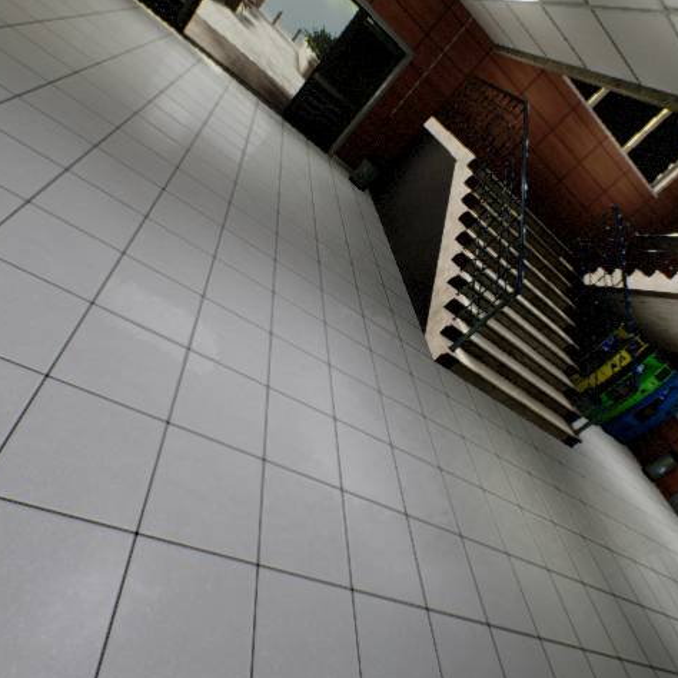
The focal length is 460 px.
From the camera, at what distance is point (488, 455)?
13.6 feet

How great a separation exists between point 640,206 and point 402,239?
20.9ft

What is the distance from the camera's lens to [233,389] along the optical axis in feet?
8.34

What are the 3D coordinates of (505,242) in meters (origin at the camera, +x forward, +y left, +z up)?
(6.22, -2.37, 1.38)

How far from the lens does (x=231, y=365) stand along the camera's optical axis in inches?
104

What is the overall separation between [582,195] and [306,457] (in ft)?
30.1

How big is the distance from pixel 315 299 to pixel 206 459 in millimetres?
2008

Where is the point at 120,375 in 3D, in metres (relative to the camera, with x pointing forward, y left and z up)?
(2.13, 0.95, -0.15)

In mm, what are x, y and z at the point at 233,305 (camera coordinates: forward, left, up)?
(3056, 679, 236)

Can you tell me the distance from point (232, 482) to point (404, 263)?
4818mm

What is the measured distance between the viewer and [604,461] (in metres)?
6.71

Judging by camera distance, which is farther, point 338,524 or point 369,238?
point 369,238

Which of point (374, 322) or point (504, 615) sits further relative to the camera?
point (374, 322)

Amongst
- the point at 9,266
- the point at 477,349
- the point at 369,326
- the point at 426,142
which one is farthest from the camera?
the point at 426,142

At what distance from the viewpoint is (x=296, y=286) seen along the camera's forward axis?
3834mm

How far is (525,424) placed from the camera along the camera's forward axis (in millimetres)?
5427

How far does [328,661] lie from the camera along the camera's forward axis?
6.26 feet

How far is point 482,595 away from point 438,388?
1916 mm

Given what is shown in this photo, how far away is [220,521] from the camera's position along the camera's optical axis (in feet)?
6.54

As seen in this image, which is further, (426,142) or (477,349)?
(426,142)

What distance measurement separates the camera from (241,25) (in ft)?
54.4

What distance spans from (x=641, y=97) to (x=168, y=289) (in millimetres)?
4677

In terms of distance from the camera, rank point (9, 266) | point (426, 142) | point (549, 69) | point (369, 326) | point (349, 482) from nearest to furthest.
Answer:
point (9, 266) → point (349, 482) → point (369, 326) → point (549, 69) → point (426, 142)
